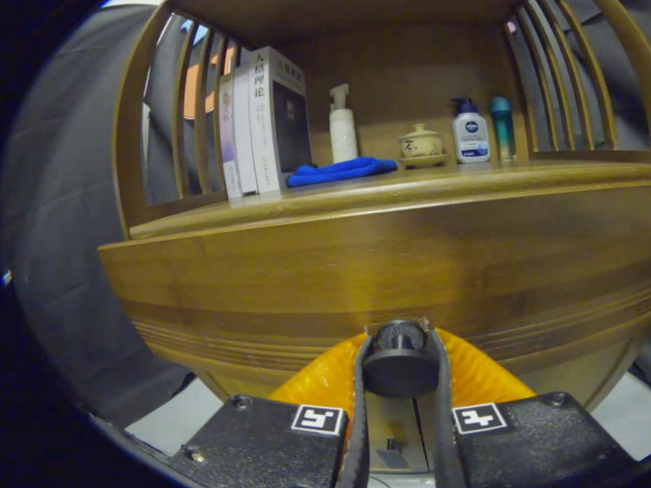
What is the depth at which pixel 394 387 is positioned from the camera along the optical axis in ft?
0.36

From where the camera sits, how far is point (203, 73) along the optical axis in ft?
1.07

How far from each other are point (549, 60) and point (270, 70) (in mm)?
429

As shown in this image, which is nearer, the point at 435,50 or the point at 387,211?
the point at 387,211

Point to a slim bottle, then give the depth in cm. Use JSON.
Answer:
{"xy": [502, 129], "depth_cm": 39.2}

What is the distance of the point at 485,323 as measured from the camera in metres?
0.15

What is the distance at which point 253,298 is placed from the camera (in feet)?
0.62

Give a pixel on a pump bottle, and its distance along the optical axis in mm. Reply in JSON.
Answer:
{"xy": [342, 125], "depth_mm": 447}

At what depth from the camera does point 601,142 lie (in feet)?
0.61

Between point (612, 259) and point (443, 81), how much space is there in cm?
47.4

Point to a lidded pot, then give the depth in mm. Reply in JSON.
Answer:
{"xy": [421, 145], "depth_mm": 396}

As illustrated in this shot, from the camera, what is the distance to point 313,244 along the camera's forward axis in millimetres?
167

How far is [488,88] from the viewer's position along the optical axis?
1.255 ft

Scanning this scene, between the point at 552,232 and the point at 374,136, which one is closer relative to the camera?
the point at 552,232

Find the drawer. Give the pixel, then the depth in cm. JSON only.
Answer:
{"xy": [406, 273], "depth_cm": 15.5}

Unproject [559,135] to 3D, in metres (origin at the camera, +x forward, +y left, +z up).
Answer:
(0.279, -0.343, 0.195)

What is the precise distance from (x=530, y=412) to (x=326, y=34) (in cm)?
67.7

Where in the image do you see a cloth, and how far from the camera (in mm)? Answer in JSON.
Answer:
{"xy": [339, 171], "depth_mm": 384}

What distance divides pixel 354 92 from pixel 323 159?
0.17 m

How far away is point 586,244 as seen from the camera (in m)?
0.12

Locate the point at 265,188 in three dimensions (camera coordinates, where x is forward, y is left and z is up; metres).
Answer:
(0.401, 0.093, 0.091)

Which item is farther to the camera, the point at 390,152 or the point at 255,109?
the point at 390,152
